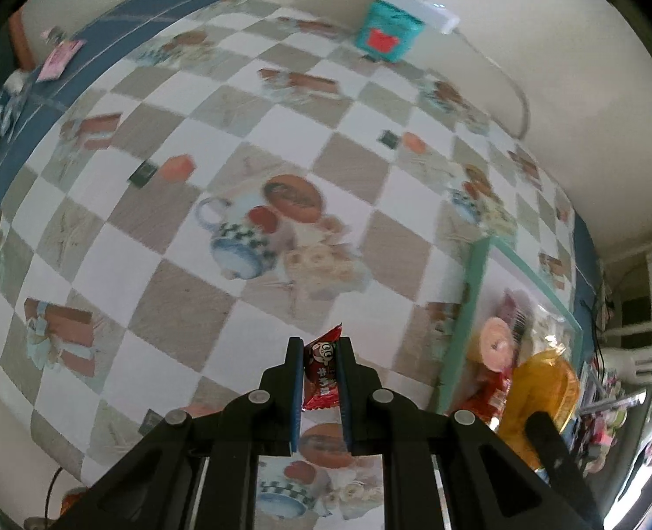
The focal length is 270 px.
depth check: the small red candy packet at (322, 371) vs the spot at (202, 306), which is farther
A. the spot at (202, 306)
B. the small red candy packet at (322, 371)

A.

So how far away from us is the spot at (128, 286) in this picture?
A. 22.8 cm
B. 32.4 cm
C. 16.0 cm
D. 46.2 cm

C.

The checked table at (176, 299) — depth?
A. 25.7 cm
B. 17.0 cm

B.

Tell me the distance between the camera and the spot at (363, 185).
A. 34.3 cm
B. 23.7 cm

B.

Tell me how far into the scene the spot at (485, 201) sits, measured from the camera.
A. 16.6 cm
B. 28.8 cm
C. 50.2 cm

B.

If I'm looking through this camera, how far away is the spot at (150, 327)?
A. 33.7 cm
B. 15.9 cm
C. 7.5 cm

B.

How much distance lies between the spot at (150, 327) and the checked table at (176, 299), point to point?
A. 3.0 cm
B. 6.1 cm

A.

